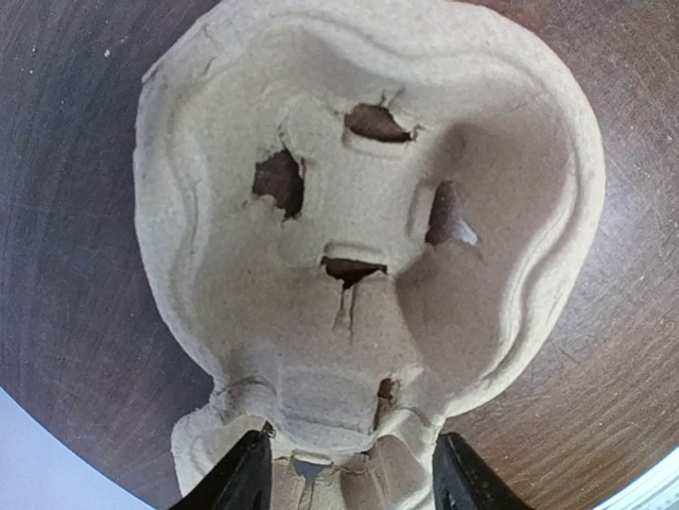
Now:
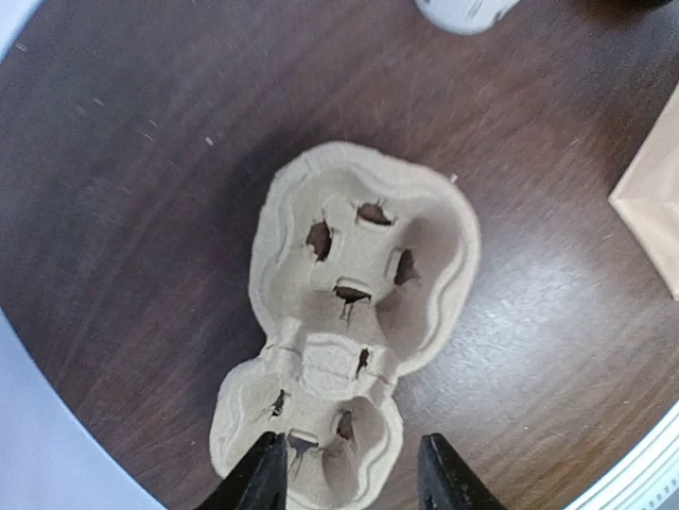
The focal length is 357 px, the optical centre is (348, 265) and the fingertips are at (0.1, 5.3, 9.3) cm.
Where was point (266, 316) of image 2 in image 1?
[200, 349]
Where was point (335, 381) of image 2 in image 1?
[341, 436]
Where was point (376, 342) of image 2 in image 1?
[404, 362]
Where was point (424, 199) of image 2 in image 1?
[488, 83]
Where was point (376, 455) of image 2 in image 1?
[414, 504]
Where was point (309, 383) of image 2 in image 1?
[298, 440]
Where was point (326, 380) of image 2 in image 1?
[326, 435]
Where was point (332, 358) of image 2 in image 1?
[330, 405]
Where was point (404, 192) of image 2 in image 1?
[445, 68]
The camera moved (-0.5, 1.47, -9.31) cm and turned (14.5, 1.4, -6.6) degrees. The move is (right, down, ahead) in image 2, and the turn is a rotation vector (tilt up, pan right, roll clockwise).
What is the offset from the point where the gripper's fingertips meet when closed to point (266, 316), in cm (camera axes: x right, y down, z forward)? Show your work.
Match in image 1: (200, 349)
Lens distortion: noticeable, but triangulation still works here
Corrected for the turn = (200, 349) rotated by (-14.5, -1.4, 6.6) degrees = (160, 433)
Shift in y = 433 - 316 = 117 px
Pixels from centre = 433 - 265 = 168 px
Depth = (focal length · move down - pixels from centre · move ahead) / shift = (357 · 1.47 - 168 · (-9.31)) / 117 = (524.79 - (-1564.08)) / 117 = 2088.87 / 117 = 17.9 cm
Right of the camera = (x - centre x) · depth / focal length = (266 - 348) · 17.9 / 357 = -4.1 cm
Down from the camera = (y - centre y) · depth / focal length = (316 - 265) · 17.9 / 357 = 2.6 cm
From the fingertips = (right, down, depth) - fingertips = (-4.1, 2.6, 17.9) - (0.1, 5.3, 9.3) = (-4.2, -2.7, 8.6) cm
Is that point where the fingertips would close? no
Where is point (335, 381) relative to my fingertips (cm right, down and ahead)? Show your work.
Match in image 1: (341, 436)
Lens distortion: noticeable, but triangulation still works here
Corrected for the turn = (341, 436) rotated by (-14.5, -1.4, 6.6) degrees = (301, 563)
Shift in y = 563 - 381 = 182 px
Pixels from centre = 563 - 265 = 298 px
Depth = (focal length · move down - pixels from centre · move ahead) / shift = (357 · 1.47 - 298 · (-9.31)) / 182 = (524.79 - (-2774.38)) / 182 = 3299.17 / 182 = 18.1 cm
Right of the camera ≈ -0.7 cm
Down from the camera ≈ 6.1 cm
From the fingertips = (right, down, depth) - fingertips = (-0.7, 6.1, 18.1) - (0.1, 5.3, 9.3) = (-0.8, 0.8, 8.8) cm
Is that point where the fingertips would close? no
